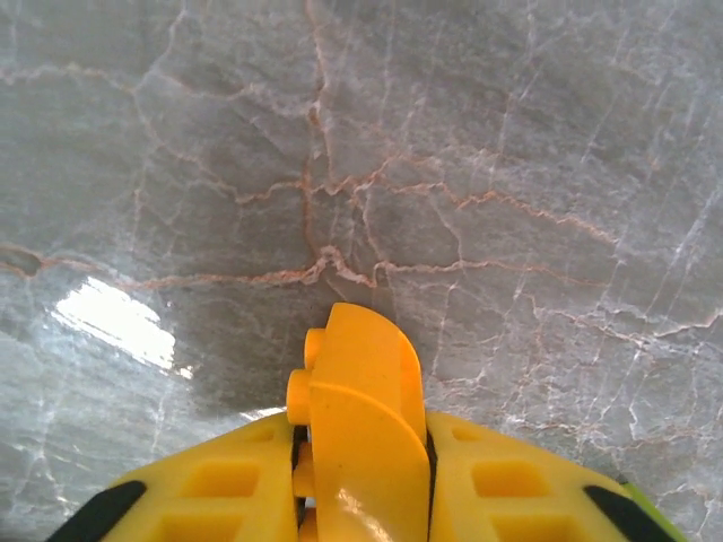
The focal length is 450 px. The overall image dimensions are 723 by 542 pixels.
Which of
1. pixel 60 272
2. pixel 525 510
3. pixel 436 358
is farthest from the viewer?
pixel 436 358

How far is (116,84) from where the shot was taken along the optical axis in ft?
0.249

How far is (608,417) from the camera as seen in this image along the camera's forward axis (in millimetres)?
122

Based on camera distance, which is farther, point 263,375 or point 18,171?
point 263,375

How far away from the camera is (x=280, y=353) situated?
0.098 meters

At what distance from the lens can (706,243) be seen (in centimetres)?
10.9

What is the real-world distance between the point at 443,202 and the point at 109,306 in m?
0.071

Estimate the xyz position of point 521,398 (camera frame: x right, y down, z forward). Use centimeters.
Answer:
(4.3, 3.2, 11.4)

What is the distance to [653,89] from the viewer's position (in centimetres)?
9.4

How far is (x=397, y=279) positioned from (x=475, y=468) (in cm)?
4.1

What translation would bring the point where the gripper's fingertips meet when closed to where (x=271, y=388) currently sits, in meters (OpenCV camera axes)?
(-0.020, -0.008, 0.007)

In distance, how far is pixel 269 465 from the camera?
0.224ft

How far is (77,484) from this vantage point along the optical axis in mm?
99

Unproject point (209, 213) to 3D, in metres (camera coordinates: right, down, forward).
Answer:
(-0.028, -0.011, 0.086)

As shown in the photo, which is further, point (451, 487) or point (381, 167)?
point (381, 167)

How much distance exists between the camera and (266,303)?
93mm

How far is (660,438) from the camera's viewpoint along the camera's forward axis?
0.129 meters

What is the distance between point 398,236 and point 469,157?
22mm

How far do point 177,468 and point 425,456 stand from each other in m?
0.039

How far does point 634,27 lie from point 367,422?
0.305ft

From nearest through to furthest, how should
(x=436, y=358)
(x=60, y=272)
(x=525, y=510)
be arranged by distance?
(x=525, y=510), (x=60, y=272), (x=436, y=358)

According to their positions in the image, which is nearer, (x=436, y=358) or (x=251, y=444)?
(x=251, y=444)

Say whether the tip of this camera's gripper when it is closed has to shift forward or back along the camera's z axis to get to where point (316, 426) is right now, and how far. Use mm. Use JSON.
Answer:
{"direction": "back", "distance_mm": 23}

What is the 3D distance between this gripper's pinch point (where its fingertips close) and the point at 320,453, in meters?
0.023

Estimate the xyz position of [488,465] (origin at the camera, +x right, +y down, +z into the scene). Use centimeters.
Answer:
(2.1, 3.1, 7.0)

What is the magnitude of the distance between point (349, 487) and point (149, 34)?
8.3 centimetres

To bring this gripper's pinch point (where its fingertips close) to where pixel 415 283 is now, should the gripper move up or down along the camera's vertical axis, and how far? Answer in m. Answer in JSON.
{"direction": "up", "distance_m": 0.032}
